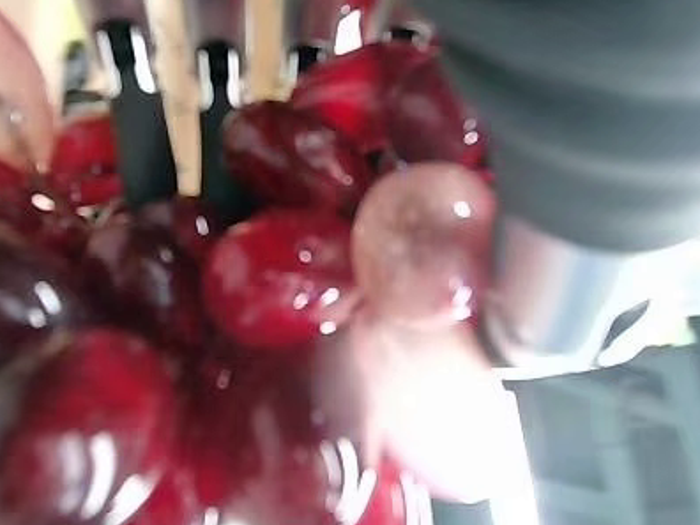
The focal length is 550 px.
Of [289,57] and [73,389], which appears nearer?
[73,389]

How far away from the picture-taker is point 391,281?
90 mm

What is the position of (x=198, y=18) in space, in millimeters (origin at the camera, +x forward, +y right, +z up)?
(120, -34, 56)

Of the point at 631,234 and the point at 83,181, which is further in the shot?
the point at 83,181

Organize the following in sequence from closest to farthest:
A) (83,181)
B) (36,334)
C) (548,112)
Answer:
(548,112) < (36,334) < (83,181)

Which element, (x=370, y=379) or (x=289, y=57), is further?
(x=289, y=57)

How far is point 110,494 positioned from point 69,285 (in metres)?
0.036

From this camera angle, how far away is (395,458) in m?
0.103

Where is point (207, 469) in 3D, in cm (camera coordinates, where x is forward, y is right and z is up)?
(9.6, -2.5, -3.6)

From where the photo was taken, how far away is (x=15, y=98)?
12.7 cm

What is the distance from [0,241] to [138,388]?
3.6 centimetres

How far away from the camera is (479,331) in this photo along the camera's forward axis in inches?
3.71

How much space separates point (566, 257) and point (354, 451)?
1.82 inches

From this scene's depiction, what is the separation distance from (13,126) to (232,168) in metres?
0.060

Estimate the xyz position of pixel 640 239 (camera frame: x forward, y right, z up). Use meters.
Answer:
(0.072, 0.035, 0.003)

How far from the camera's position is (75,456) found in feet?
0.247

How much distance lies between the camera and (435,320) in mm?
91

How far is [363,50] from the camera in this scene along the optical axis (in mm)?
117

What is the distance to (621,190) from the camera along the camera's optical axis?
0.220 feet

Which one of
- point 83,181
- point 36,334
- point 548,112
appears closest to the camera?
point 548,112

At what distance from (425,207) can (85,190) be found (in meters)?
0.088

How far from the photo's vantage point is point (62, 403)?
0.077 m

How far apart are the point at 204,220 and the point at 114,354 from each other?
1.37 inches
